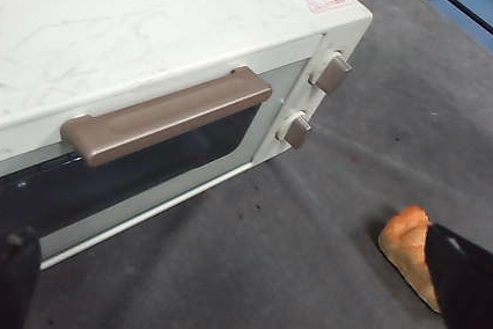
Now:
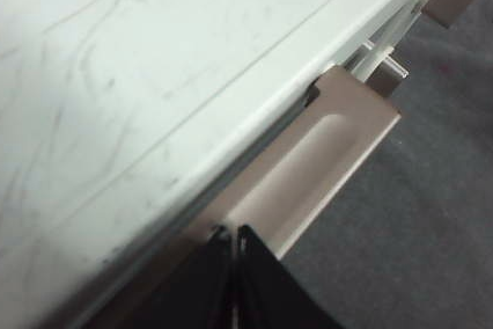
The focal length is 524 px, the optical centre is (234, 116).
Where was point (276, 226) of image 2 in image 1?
[202, 106]
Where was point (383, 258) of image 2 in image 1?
[283, 257]
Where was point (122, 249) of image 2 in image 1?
[139, 84]
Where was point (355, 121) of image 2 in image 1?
[249, 85]
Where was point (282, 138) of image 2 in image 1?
[213, 81]
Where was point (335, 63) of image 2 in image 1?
[246, 65]
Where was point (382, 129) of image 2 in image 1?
[260, 90]
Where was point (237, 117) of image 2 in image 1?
[195, 60]
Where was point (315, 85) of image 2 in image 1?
[234, 70]
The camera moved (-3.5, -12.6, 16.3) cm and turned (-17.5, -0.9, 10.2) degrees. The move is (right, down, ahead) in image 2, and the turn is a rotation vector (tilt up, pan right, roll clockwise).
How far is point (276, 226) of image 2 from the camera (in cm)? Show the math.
Same point in image 1: (202, 106)
Lens distortion: small
Corrected for the turn = (202, 106) rotated by (17.5, 0.9, -10.2) degrees = (193, -54)
Parallax in y = -54 - 226 = -280 px
Pixels from centre = -54 - 116 = -170 px
Depth = (focal length * move down - pixels from centre * move ahead) / parallax = (524 * (-12.6) - (-170) * 16.3) / (-280) = (-6602.4 - (-2771)) / (-280) = -3831.4 / (-280) = 13.7 cm
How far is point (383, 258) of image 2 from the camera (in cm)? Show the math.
Same point in image 1: (283, 257)
Lens distortion: small
Corrected for the turn = (283, 257) rotated by (17.5, 0.9, -10.2) degrees = (299, 83)
Parallax in y = 83 - 258 = -175 px
Pixels from centre = 83 - 116 = -33 px
Depth = (focal length * move down - pixels from centre * move ahead) / parallax = (524 * (-12.6) - (-33) * 16.3) / (-175) = (-6602.4 - (-537.9)) / (-175) = -6064.5 / (-175) = 34.7 cm
